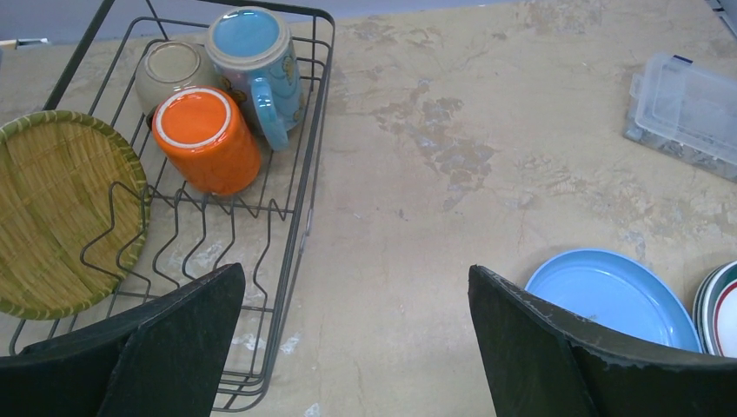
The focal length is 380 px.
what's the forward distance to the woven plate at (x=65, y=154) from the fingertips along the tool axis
approximately 6.8 in
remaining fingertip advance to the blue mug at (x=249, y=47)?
approximately 10.7 in
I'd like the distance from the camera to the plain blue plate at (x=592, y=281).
approximately 17.0 in
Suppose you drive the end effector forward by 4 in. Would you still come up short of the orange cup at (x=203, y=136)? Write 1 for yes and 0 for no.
1
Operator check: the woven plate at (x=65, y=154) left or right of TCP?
left
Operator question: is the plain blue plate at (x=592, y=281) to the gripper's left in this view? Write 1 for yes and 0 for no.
0
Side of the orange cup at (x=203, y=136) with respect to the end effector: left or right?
left
